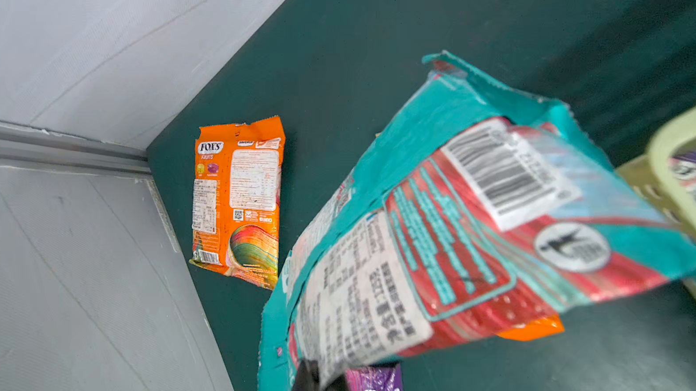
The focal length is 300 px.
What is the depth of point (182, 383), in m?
0.35
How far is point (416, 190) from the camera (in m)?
0.08
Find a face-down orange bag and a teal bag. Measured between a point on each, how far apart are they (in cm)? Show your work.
Face-down orange bag: at (239, 202), depth ≈ 33.2 cm
Teal bag: at (475, 229), depth ≈ 6.3 cm
Gap in the image plane ≈ 12.5 cm
Depth gap = 33.2 - 6.3 = 26.9 cm
Straight-line distance = sqrt(gap in the image plane^2 + depth gap^2) = sqrt(12.5^2 + 26.9^2) = 29.7 cm
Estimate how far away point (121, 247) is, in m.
0.38
